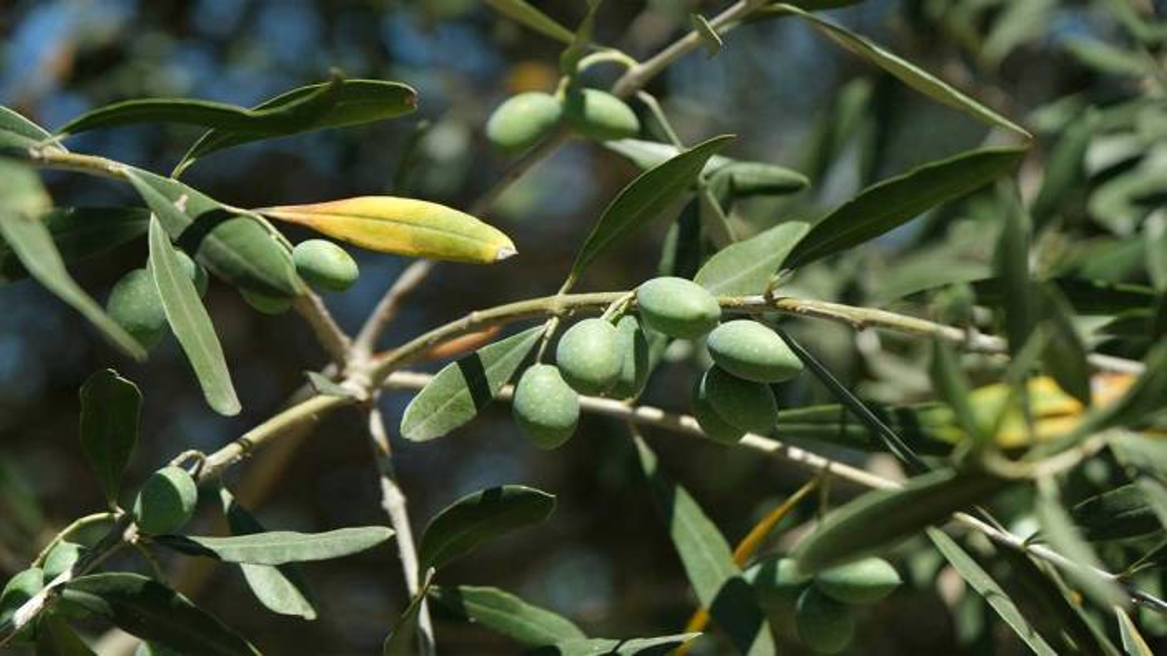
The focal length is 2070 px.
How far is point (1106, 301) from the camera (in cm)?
46.3
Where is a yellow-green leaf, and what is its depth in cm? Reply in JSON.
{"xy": [403, 226], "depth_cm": 41.5}
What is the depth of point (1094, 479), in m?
0.54
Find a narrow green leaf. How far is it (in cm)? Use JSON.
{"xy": [333, 115], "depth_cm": 41.7}
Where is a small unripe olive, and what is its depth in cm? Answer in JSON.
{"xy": [752, 352], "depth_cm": 38.3}
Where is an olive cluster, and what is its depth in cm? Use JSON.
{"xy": [627, 364], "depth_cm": 40.4}
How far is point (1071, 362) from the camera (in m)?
0.34
